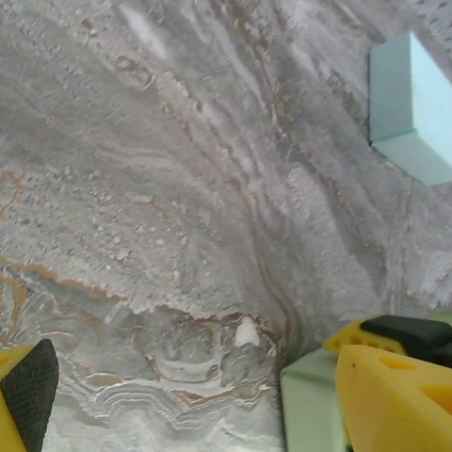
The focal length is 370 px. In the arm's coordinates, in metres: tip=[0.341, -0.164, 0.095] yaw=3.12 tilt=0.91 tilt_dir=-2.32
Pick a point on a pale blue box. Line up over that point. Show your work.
Pale blue box: at (416, 107)
Where the gripper would land: (67, 337)
Gap right in the image ≈ 0.295 m
Gap up in the image ≈ 0.185 m
Image right, in the arm's axes = (cos(yaw), sin(yaw)) = (cos(3.12), sin(3.12)) = (-1.000, 0.022)
Image up, in the arm's axes = (-sin(yaw), cos(yaw)) = (-0.022, -1.000)
Move = gap right * image right + gap up * image up = 0.295 * (-1.000, 0.022) + 0.185 * (-0.022, -1.000) = (-0.299, -0.179) m
New position = tip + move = (0.341, -0.164) + (-0.299, -0.179) = (0.042, -0.343) m
Length of the move = sqrt((-0.299)^2 + (-0.179)^2) = 0.348 m
Lined up before the move (within 0.02 m)? 0.348 >= 0.02, so no
